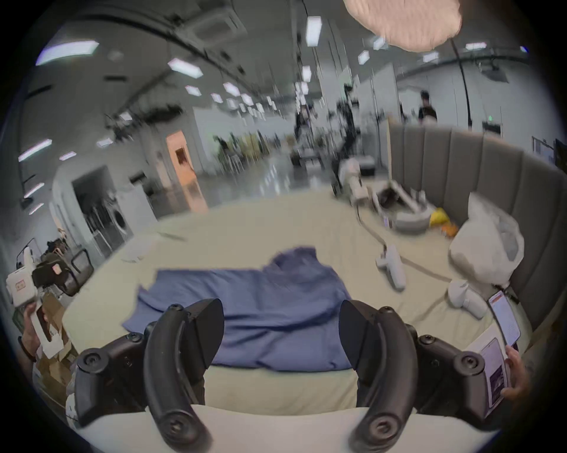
The real-world distance between the spot at <335, 93> and the spot at <231, 252> is approximately 20 feet.
Measured from the camera, the spot at <346, 124> is 7 feet away.
The spot at <244, 104> and the spot at <164, 212> sit about 18 feet from each other.
The spot at <319, 180> is more remote from the camera than the spot at <231, 252> by 7 feet.
The scene depth at the spot at <244, 104> is 19 feet.
The camera is separated from the spot at <355, 108> by 6 feet.
The depth of the spot at <335, 93> is 14 feet.
The spot at <164, 212> is at a depth of 11 feet.
